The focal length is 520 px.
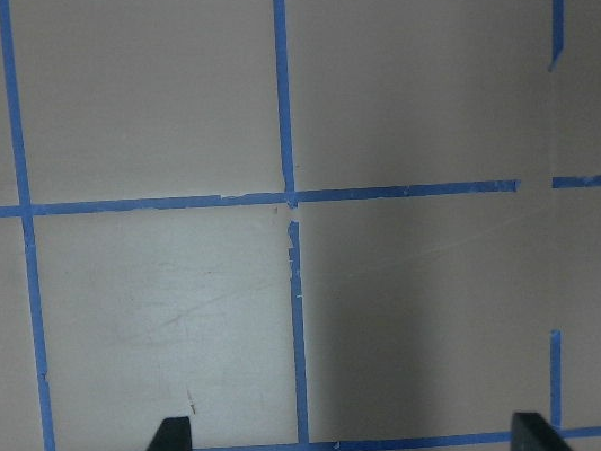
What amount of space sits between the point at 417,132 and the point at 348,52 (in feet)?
0.305

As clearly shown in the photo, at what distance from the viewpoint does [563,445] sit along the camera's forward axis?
4.77 inches

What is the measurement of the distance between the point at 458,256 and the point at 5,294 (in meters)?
0.417

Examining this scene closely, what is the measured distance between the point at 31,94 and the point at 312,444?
0.410m

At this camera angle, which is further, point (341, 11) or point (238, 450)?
point (238, 450)

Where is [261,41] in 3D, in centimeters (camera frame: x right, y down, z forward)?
(-3.4, -16.1, 46.2)

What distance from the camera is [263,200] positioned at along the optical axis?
0.474m

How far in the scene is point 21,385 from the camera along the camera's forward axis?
1.605 ft

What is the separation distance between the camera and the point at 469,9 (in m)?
0.458

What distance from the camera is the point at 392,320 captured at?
18.98 inches

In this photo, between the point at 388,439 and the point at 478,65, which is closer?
the point at 478,65

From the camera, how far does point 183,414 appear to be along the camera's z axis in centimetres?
49.1

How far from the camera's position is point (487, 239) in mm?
475

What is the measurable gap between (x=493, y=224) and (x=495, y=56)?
0.148 m

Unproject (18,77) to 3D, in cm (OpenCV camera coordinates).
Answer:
(-24.8, -13.0, 46.5)

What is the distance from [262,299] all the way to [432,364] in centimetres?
17.1

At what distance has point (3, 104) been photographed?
46.7 cm

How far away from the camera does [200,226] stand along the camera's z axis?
1.561 feet

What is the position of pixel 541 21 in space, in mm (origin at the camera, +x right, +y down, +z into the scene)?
(211, -178, 458)

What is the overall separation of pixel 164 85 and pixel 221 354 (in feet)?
0.818
